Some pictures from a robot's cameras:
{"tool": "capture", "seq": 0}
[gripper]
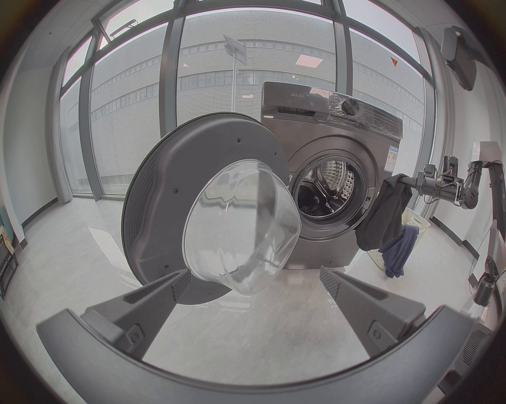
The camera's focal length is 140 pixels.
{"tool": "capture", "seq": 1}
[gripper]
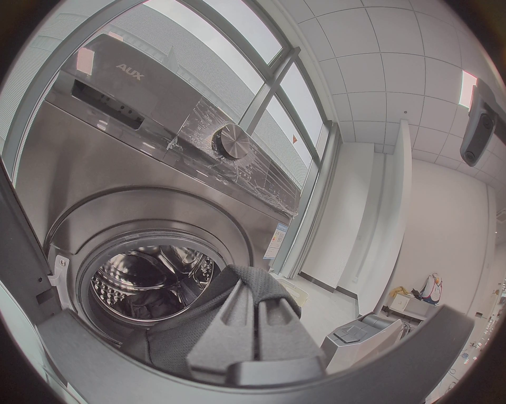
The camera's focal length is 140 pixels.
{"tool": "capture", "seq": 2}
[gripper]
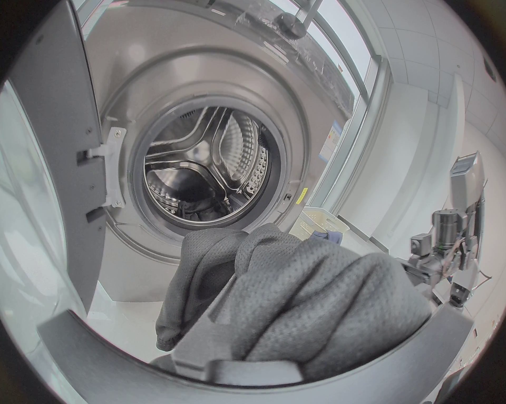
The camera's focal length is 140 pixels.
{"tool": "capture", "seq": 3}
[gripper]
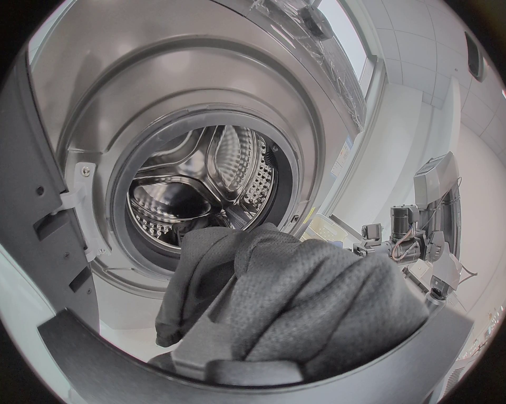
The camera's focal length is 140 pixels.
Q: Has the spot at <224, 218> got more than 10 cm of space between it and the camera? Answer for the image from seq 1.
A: Yes.
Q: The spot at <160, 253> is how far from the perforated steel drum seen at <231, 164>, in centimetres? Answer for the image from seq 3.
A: 38.3 cm.
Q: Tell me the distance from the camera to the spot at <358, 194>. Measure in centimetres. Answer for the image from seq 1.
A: 198.9 cm.
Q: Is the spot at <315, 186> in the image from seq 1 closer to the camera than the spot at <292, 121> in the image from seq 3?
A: No.
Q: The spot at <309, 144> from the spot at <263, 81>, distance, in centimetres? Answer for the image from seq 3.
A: 13.9 cm.
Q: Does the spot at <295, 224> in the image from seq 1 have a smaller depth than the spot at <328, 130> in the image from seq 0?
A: No.
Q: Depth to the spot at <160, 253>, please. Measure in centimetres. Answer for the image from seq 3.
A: 23.1 cm.
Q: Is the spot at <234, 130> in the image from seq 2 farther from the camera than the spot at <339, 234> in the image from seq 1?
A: No.
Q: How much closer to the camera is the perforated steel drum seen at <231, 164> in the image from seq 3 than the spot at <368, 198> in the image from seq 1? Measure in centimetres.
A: 143.4 cm.
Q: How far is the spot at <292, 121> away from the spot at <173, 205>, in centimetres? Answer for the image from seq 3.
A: 48.4 cm.
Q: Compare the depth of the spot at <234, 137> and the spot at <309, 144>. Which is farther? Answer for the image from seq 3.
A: The spot at <234, 137>.
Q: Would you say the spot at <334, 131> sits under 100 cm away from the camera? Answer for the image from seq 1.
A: No.
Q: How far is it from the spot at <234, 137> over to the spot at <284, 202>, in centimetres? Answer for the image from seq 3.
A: 30.8 cm.
